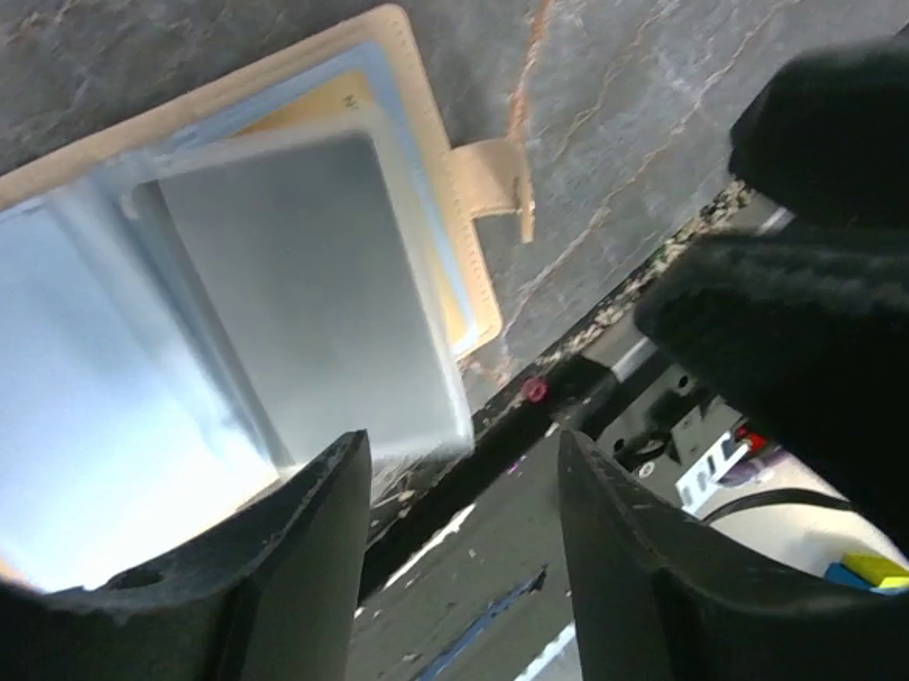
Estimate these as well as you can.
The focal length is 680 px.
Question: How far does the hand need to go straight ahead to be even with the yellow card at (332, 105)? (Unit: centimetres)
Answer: 7.3

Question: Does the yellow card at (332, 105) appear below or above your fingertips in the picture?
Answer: above

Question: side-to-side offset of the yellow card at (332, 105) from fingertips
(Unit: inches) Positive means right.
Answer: -1.2

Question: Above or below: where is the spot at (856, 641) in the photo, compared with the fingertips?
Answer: below

